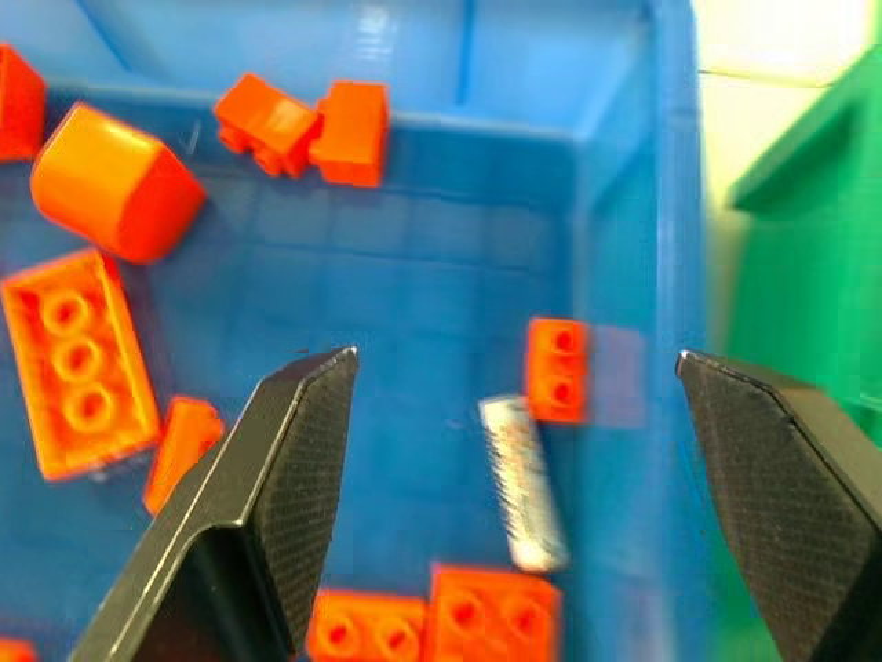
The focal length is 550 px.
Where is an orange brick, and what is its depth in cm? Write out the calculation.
Pixel: (90, 403)
Endpoints: (54, 261), (104, 462)
Apparent size = sqrt((104 - 54)^2 + (462 - 261)^2) = 207 px
Real size ≈ 6.6 cm
Distance = focal length * real size / apparent size = 550 * 6.6 / 207 = 17.5 cm
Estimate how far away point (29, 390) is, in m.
0.161
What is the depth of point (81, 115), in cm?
16.5
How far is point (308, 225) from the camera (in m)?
0.189
